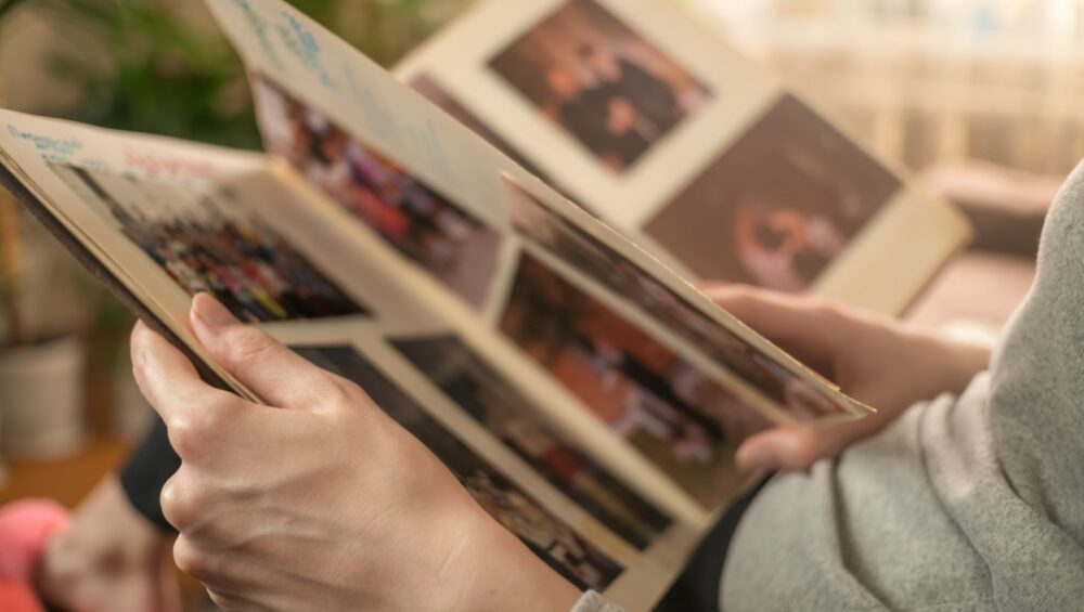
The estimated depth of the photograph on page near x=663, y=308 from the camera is 51 cm.
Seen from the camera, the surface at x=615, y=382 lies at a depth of 61 cm.
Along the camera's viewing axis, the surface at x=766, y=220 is 63 cm out.
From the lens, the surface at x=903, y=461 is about 49 cm away.
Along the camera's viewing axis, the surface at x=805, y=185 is 64 cm out.
